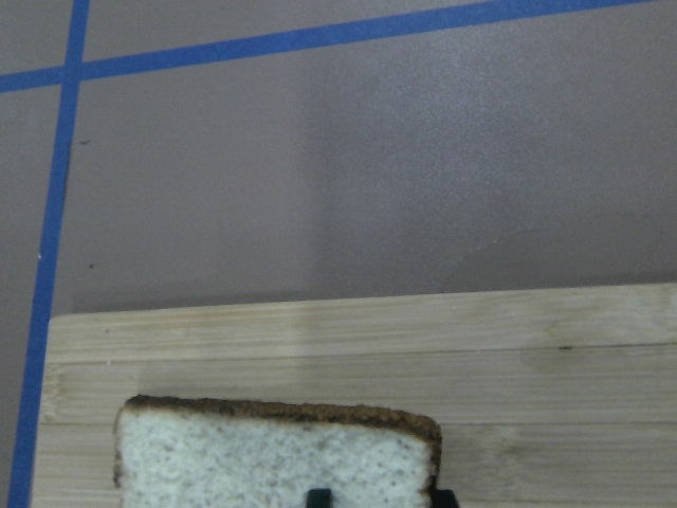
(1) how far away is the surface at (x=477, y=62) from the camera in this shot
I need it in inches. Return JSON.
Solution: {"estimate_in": 7.9}
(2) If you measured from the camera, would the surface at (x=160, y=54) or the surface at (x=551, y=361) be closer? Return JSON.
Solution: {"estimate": "surface at (x=551, y=361)"}
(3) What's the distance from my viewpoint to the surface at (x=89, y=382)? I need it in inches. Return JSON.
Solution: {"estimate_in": 7.4}
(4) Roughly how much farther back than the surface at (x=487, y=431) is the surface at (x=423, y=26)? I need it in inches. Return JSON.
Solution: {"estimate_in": 2.1}
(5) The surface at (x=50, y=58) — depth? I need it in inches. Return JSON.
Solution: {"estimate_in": 9.9}
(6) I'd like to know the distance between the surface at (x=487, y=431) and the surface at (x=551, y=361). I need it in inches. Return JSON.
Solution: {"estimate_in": 1.2}
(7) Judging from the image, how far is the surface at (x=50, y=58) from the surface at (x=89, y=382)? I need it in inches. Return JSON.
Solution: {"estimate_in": 6.7}
